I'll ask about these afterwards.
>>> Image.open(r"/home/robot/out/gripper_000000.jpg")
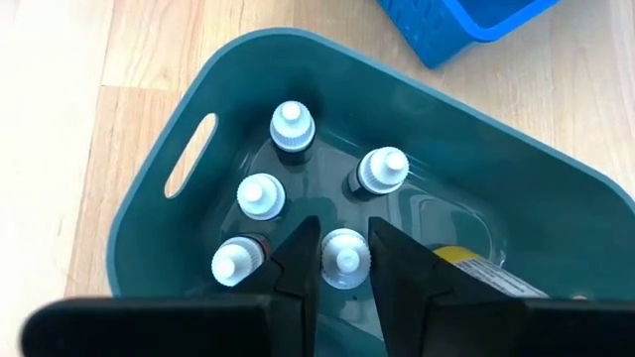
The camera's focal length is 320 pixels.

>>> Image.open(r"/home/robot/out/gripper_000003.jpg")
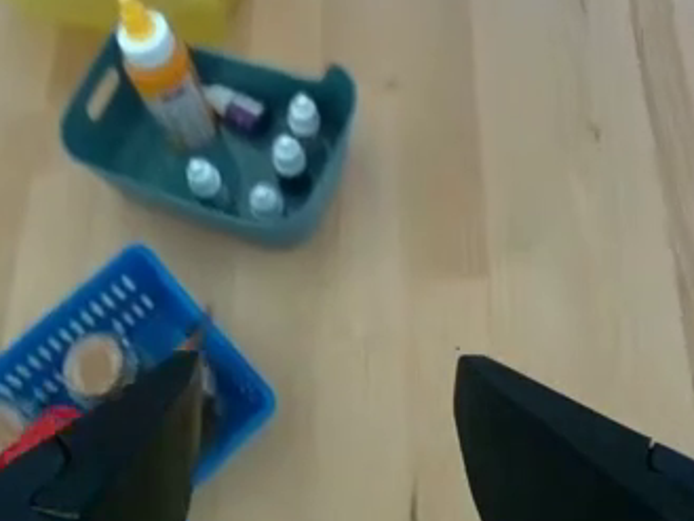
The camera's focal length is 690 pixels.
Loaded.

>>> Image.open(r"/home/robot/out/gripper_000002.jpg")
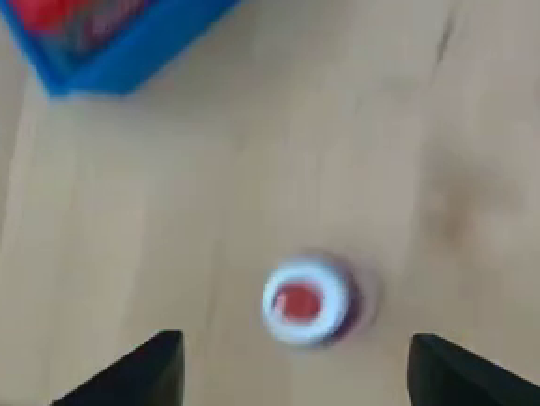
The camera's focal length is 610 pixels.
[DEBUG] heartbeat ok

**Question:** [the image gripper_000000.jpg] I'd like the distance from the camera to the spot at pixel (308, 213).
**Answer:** ~15.3 cm

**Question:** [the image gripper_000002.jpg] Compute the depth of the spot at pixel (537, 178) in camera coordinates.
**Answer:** ~28.1 cm

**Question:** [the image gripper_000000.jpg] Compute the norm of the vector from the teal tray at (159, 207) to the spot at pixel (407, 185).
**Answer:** ~10.8 cm

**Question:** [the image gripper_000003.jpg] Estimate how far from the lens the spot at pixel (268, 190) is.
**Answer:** ~36.3 cm

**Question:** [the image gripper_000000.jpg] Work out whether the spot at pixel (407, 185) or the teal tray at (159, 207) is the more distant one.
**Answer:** The spot at pixel (407, 185)

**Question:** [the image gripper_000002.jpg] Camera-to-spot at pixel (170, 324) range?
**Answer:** ~32.0 cm

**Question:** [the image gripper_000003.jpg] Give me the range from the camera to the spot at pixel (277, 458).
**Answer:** ~35.5 cm

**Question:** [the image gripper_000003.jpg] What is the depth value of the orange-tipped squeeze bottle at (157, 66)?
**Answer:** ~34.6 cm

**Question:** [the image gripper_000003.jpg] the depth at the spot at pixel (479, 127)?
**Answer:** ~41.7 cm

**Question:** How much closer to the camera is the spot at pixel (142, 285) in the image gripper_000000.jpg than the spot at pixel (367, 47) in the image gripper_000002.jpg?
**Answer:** 21.0 cm

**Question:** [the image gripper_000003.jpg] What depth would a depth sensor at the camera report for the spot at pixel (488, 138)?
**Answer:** ~41.4 cm

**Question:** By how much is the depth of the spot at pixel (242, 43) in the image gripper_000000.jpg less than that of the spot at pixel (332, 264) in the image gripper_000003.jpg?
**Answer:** 28.8 cm

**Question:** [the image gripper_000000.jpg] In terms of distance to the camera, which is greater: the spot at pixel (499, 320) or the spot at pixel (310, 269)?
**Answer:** The spot at pixel (310, 269)

